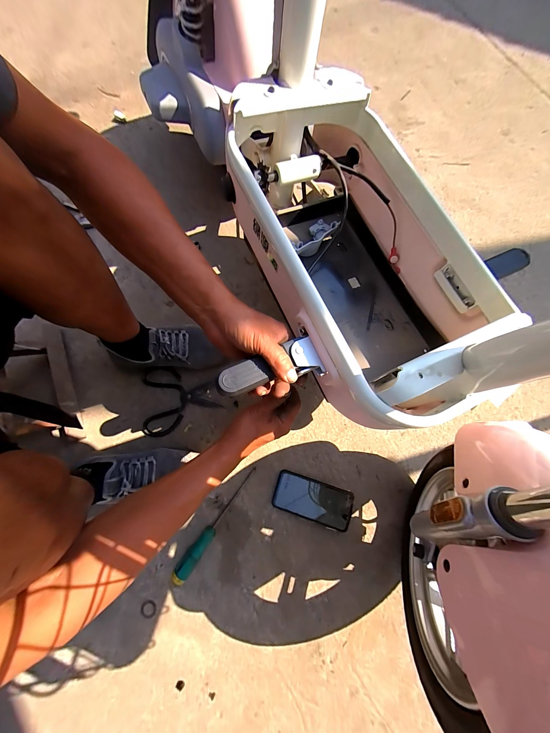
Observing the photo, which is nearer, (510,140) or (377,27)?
(510,140)

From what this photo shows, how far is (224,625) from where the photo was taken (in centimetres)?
49.8

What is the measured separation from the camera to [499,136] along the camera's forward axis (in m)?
0.760

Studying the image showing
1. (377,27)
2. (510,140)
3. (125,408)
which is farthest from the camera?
(377,27)

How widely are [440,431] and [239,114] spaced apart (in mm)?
696

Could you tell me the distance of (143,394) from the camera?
0.584 metres

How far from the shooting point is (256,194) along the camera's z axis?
0.332 meters

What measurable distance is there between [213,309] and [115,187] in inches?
6.33

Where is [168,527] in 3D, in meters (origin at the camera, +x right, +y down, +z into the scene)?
(-0.130, 0.196, 0.304)

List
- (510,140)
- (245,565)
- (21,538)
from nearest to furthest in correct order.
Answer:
(21,538) < (245,565) < (510,140)

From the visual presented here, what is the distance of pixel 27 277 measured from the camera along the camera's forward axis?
24.3 centimetres

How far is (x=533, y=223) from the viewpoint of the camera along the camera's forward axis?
680 mm

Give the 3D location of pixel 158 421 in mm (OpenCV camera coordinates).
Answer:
(-266, 125, 568)

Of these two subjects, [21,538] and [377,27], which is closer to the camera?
[21,538]

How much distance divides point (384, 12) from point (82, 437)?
2068mm

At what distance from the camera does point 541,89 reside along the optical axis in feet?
2.598

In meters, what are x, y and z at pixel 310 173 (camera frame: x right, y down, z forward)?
(0.065, -0.355, 0.459)

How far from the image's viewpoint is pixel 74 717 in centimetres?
46.4

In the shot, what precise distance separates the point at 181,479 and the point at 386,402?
0.915ft

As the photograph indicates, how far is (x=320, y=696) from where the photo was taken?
1.557 ft

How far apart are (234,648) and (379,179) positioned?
3.039 ft

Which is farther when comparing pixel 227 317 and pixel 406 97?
pixel 406 97

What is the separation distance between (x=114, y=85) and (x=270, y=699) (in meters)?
1.595
